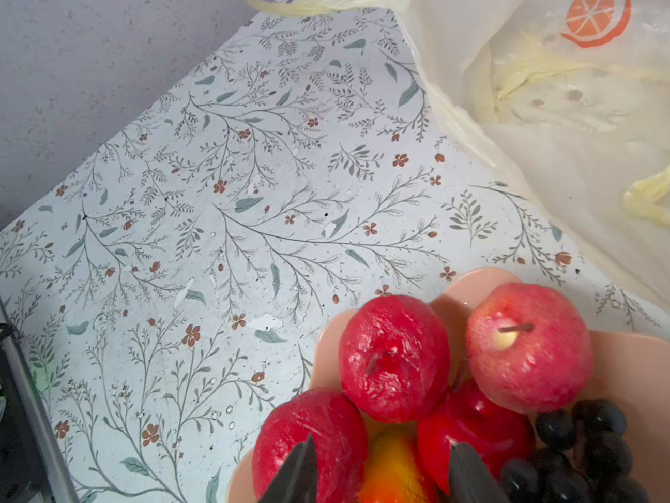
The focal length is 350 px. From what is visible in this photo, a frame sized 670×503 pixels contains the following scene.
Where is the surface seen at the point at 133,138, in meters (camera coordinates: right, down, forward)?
(-0.271, -0.142, 0.528)

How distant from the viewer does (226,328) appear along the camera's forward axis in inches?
12.74

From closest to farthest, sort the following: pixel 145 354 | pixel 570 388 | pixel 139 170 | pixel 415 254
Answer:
pixel 570 388 < pixel 415 254 < pixel 145 354 < pixel 139 170

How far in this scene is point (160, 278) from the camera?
1.249 ft

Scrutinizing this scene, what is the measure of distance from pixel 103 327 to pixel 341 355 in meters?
0.300

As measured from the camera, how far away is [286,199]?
14.77 inches

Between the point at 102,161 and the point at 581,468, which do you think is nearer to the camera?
the point at 581,468

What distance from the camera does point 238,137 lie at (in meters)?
0.453

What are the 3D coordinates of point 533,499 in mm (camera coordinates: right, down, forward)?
(82, 95, 129)

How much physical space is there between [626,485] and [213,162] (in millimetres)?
454

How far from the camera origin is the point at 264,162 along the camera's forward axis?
1.358 feet

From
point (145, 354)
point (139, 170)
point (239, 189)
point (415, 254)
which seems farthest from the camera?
point (139, 170)

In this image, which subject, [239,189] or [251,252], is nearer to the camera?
[251,252]

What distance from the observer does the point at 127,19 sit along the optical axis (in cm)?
56.0

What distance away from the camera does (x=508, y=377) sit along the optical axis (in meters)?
0.144

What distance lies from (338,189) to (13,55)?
463 millimetres

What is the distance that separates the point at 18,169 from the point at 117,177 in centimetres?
17.7

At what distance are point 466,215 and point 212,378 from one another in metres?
0.253

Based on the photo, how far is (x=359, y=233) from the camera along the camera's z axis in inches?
12.77

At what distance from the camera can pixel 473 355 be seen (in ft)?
0.535

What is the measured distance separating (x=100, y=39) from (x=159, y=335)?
43.7cm

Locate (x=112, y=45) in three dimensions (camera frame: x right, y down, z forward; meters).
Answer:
(-0.314, -0.275, 0.563)

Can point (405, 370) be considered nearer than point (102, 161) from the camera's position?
Yes
